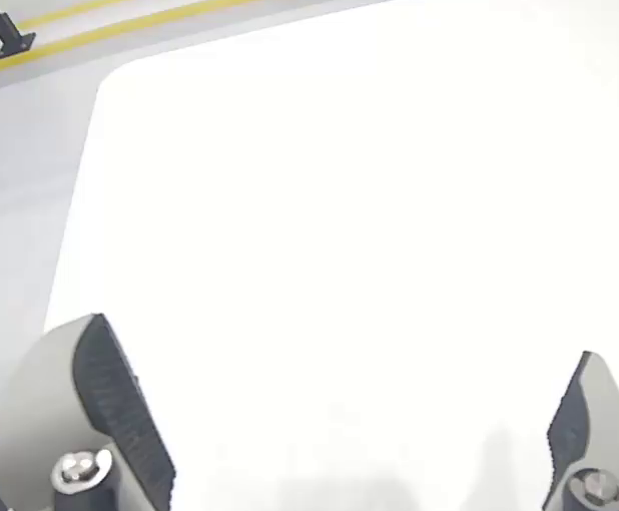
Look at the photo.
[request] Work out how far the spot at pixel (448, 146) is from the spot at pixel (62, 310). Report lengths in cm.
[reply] About 23.2 cm
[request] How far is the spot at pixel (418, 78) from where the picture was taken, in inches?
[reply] About 13.1 in
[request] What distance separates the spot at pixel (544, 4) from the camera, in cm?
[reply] About 36.8 cm
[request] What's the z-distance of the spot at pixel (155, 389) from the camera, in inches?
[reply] About 8.4 in
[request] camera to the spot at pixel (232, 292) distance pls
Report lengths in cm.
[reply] About 24.3 cm
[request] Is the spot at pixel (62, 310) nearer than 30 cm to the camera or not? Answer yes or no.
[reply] Yes
